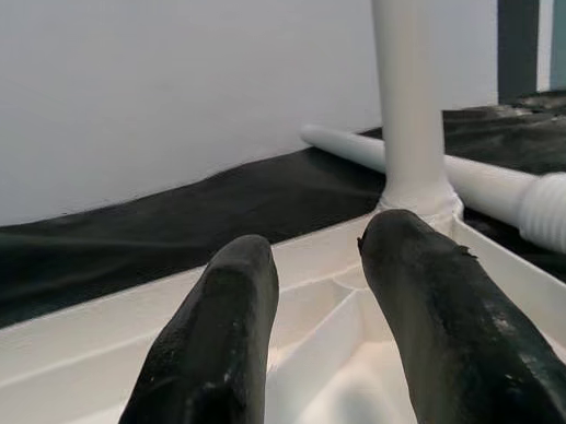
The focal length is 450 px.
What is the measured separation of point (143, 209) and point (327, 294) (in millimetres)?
337

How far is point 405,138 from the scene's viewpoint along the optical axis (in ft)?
0.923

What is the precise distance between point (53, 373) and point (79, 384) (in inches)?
0.67

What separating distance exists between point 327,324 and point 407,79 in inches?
6.00

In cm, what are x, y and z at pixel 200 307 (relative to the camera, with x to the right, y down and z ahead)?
(-1.3, 1.5, 6.9)

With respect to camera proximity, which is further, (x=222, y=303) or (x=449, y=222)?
(x=449, y=222)

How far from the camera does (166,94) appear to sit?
57.8 cm

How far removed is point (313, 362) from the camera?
0.704 ft

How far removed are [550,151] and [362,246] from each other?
407mm

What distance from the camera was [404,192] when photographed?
0.296 meters

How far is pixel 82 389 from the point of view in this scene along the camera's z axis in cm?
22.6

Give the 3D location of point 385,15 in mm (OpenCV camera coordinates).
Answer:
(60, -114, 252)

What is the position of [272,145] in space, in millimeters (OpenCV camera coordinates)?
(-15, -95, 629)

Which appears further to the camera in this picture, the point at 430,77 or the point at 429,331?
the point at 430,77

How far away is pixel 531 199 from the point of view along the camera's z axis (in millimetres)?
286

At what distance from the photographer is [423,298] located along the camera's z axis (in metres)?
0.070

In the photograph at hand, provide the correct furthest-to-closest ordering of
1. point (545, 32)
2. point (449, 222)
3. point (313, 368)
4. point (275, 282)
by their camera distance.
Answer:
1. point (545, 32)
2. point (449, 222)
3. point (313, 368)
4. point (275, 282)

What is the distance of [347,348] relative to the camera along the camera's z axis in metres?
0.231

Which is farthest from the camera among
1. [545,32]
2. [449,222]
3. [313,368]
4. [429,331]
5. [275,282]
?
[545,32]

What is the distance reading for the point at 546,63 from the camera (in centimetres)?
71.8

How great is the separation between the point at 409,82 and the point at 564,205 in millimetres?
121

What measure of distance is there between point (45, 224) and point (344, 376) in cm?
45.6

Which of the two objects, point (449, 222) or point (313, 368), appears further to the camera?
point (449, 222)
